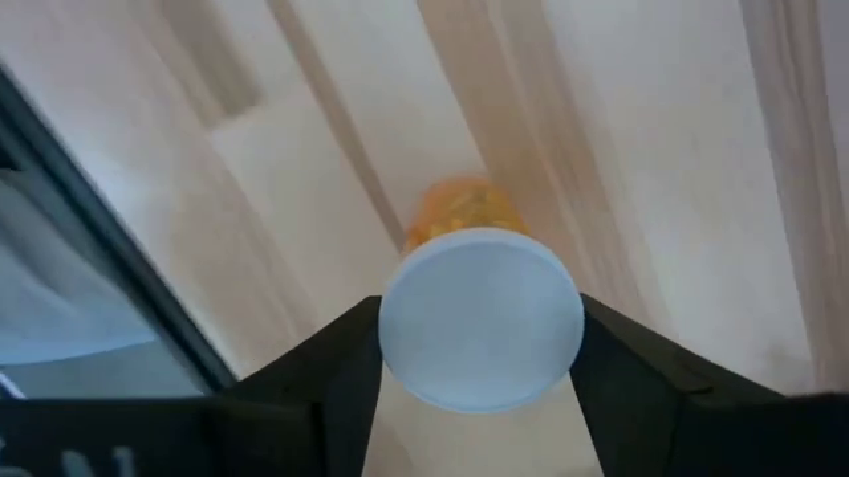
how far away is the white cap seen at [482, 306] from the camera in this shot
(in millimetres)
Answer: about 92 mm
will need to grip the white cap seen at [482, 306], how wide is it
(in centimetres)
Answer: about 4.3 cm
